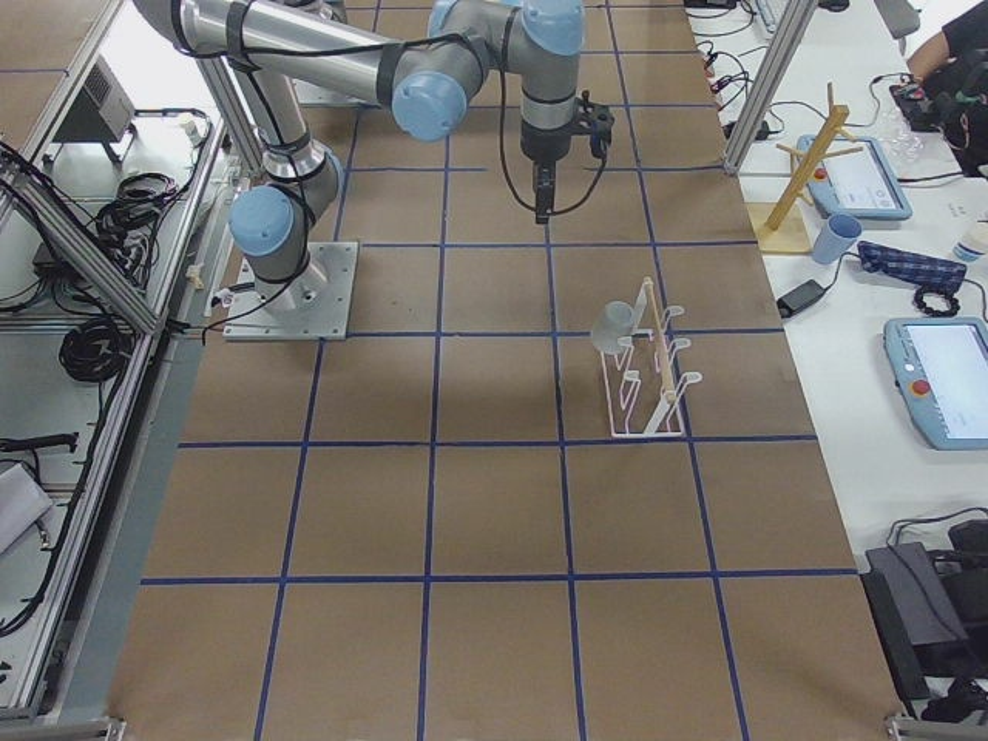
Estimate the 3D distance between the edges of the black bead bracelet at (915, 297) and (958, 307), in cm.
9.5
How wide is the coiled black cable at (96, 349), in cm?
23.2
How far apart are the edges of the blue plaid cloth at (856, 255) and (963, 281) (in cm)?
23.4
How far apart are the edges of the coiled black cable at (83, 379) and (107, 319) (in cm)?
21.3
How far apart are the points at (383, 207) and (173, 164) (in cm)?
155.1
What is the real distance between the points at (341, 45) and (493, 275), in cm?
64.5
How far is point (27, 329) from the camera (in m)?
1.960
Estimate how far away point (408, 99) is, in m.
0.639
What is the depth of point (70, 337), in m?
1.911
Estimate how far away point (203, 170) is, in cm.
235.6
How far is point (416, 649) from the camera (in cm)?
89.4
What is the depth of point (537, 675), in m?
0.872
